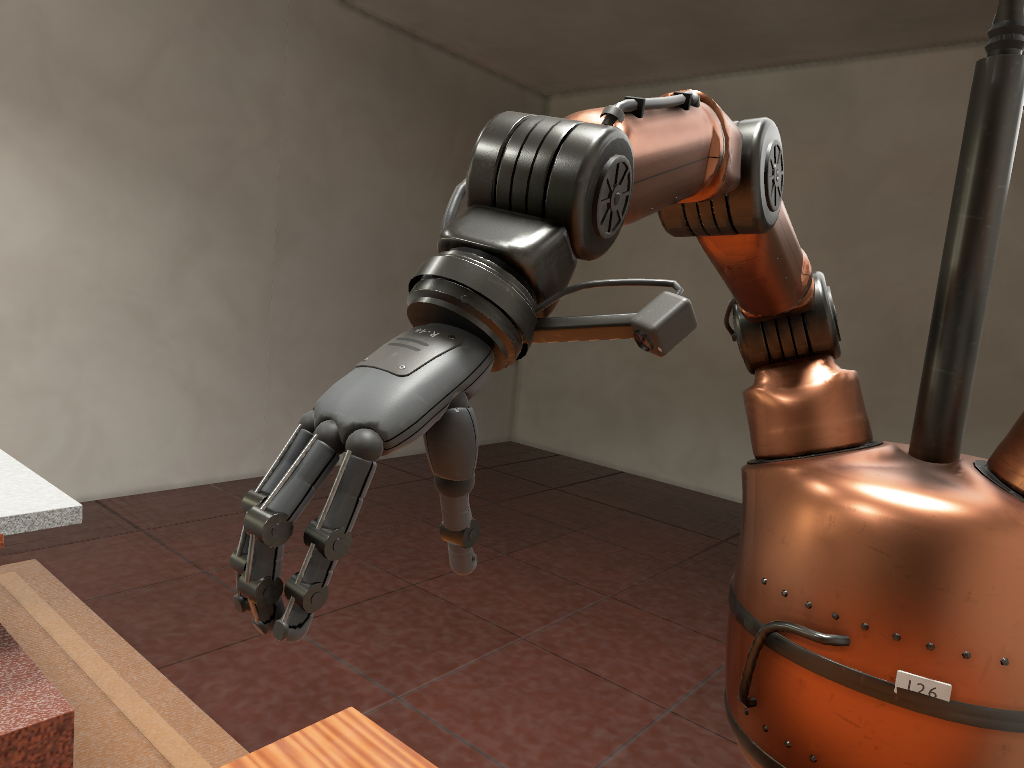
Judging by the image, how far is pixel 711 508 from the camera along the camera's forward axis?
15.868 ft

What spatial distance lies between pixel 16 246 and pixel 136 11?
4.307 feet

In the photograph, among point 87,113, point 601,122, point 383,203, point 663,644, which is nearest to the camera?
point 601,122

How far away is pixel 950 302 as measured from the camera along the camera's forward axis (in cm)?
79.4

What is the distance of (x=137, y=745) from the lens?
6.176 feet

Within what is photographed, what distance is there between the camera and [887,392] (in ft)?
14.513

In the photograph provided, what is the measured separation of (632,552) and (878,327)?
215.3cm

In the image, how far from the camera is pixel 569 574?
11.210ft

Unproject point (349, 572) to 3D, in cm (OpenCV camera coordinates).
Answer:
(-72.3, 83.9, 318.2)

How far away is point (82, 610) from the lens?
2.561 metres

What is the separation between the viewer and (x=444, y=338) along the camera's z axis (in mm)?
319

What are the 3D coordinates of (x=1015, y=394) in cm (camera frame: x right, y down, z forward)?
(282.1, 5.9, 400.7)

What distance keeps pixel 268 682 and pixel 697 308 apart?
3925 mm

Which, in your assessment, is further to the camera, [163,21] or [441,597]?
[163,21]

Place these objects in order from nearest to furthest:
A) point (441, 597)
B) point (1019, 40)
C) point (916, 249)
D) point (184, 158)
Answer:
point (1019, 40)
point (441, 597)
point (184, 158)
point (916, 249)

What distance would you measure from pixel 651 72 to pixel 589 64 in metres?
0.456

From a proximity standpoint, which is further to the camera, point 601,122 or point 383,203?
point 383,203

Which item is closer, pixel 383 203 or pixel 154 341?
pixel 154 341

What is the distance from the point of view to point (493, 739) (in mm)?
2095

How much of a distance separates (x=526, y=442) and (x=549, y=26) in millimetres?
3287

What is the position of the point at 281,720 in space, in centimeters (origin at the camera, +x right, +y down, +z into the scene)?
(-67.2, 98.0, 208.4)

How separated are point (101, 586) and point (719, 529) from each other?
3284 mm

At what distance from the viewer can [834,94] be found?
456.7 centimetres
